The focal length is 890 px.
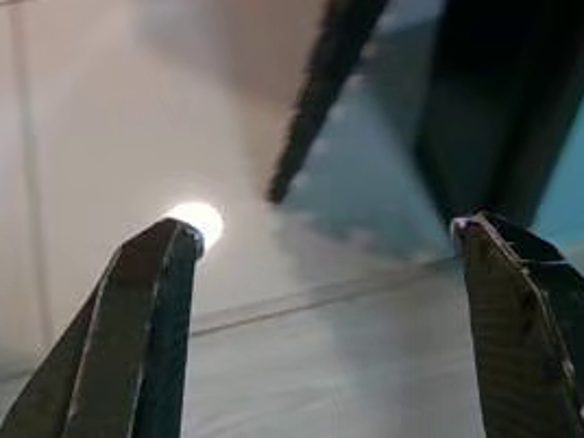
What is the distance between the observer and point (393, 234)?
0.96m

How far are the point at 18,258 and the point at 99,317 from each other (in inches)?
35.35

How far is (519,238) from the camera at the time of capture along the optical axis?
0.12 metres

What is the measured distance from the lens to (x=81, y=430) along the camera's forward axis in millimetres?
76

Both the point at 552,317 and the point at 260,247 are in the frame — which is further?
the point at 260,247

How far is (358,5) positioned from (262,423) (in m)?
0.40

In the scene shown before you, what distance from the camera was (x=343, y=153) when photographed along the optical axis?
1.01 metres

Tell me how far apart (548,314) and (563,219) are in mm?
810

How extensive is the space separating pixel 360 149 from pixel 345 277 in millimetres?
161

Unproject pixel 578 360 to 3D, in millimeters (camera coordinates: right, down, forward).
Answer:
(25, 12, 80)

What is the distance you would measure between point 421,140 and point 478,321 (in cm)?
87.3

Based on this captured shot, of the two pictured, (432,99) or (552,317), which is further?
(432,99)

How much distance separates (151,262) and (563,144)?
69.9cm

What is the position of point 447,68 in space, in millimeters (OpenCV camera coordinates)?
(150, -145, 850)

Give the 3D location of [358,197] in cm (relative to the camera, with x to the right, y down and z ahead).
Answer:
(7.2, -2.5, 98.2)

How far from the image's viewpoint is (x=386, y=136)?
3.347ft

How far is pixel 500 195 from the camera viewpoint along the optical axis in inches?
32.74

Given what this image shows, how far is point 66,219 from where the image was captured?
96.4 centimetres

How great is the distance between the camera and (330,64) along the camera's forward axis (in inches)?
31.29

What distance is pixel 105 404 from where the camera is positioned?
0.07 meters
